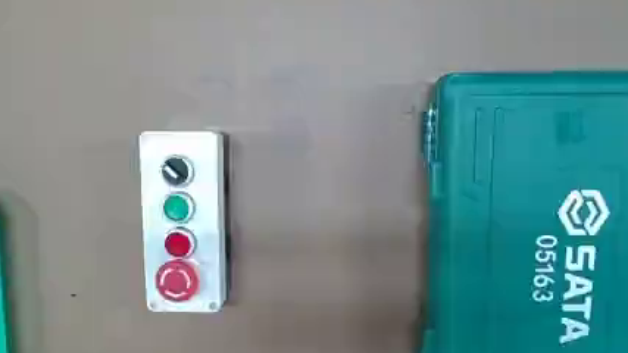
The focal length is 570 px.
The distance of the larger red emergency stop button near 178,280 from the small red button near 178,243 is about 3cm.
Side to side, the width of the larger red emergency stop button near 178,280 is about 4cm.
